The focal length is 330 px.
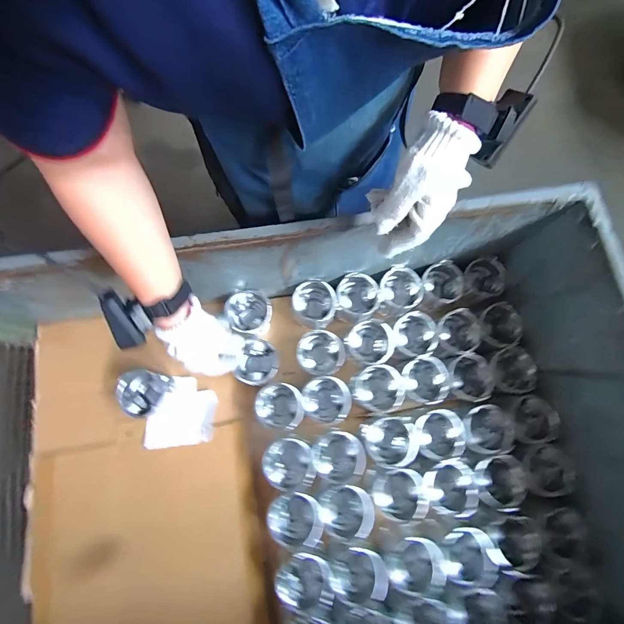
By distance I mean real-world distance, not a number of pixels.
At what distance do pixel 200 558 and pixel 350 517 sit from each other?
1.014ft

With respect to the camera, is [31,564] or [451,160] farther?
[31,564]

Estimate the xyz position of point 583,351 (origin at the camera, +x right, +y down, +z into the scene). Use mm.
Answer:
(448, 65, 543)

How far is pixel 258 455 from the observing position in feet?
2.335

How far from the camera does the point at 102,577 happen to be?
606 mm

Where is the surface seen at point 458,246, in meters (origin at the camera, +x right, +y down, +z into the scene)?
(0.285, -0.127, 0.642)

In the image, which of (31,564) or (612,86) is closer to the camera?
(31,564)

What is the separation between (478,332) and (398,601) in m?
0.520

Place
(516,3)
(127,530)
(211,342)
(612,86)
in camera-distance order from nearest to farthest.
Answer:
1. (516,3)
2. (211,342)
3. (127,530)
4. (612,86)

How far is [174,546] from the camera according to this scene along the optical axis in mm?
647

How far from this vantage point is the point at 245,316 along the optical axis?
28.46 inches

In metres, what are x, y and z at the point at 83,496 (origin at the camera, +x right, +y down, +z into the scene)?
(-0.438, 0.353, 0.631)

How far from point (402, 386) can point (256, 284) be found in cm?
35.4

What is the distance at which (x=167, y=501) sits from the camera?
672 mm

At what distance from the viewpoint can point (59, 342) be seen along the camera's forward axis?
738 millimetres

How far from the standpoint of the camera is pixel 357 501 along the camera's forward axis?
2.024 feet

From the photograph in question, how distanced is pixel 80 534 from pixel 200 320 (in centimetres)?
51.8

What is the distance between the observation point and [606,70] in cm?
174.8

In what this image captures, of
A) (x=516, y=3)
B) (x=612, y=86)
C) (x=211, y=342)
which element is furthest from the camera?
(x=612, y=86)

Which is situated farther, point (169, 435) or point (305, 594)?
point (169, 435)

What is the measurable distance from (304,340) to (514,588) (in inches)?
22.93

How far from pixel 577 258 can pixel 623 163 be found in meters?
1.790

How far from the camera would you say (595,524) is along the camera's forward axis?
1.825 ft
